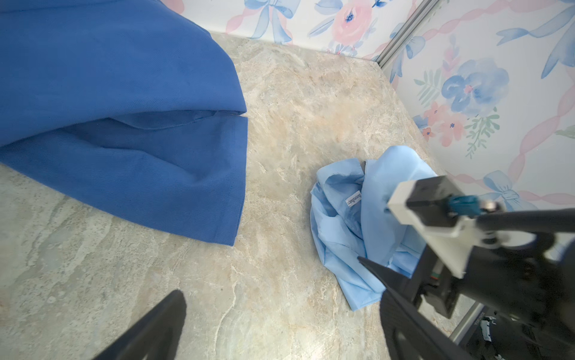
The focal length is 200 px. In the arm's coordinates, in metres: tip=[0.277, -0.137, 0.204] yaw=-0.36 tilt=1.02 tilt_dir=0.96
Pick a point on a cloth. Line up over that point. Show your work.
Cloth: pixel (339, 224)
Spot straight below the gripper: (222, 302)
Gap right in the picture ≈ 0.164 m
Gap up in the picture ≈ 0.101 m
Picture right, in the arm's axes = (cos(yaw), sin(yaw)) = (cos(-0.36), sin(-0.36)) = (0.936, -0.352)
Picture up, in the arm's axes = (-sin(yaw), cos(yaw)) = (0.352, 0.936)
Move = gap right × picture right + gap up × picture up = 0.164 × (0.936, -0.352) + 0.101 × (0.352, 0.936) = (0.189, 0.037) m
Target = tip + move = (0.277, -0.137) + (0.189, 0.037) = (0.466, -0.100) m
Distance to move = √(0.189² + 0.037²) = 0.193 m
Lined up to begin with (within 0.02 m)? 0.193 ≥ 0.02, so no
